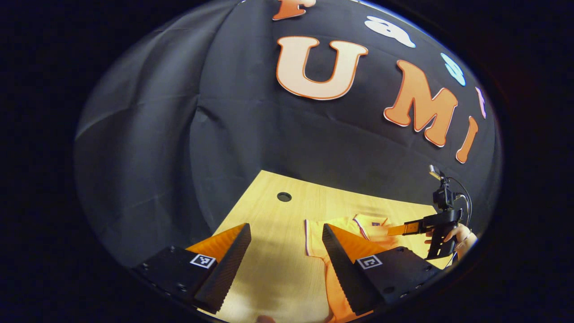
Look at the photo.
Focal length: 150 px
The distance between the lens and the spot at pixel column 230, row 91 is 43.0 cm.
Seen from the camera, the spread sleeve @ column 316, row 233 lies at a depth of 37.9 cm.
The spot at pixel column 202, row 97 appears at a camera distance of 42.4 cm.
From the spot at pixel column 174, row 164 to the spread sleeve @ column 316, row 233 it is 58.4 cm.
